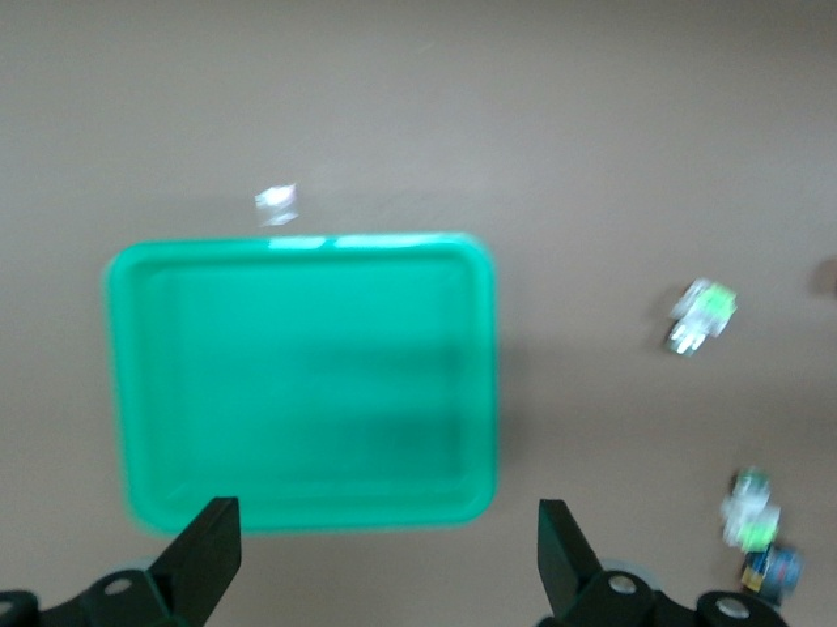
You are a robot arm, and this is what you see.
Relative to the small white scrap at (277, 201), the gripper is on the right.
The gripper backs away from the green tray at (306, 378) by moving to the right.
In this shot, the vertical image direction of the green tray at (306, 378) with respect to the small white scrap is down.
